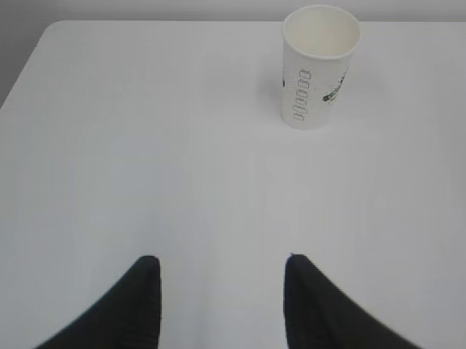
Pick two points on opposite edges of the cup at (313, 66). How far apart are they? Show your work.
Actual span: about 6.7 cm
Endpoints: (283, 66), (348, 67)
Apparent span = sqrt((348 - 283)^2 + (67 - 66)^2) = 65 px
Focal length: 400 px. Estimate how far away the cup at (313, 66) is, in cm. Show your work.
Depth = focal length * actual span / apparent span = 400 * 6.7 / 65 = 41.2 cm
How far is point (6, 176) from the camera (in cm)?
45.3
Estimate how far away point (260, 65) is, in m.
0.562
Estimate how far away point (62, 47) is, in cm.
60.5
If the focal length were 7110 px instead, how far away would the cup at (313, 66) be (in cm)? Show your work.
Depth = focal length * actual span / apparent span = 7110 * 6.7 / 65 = 732.9 cm
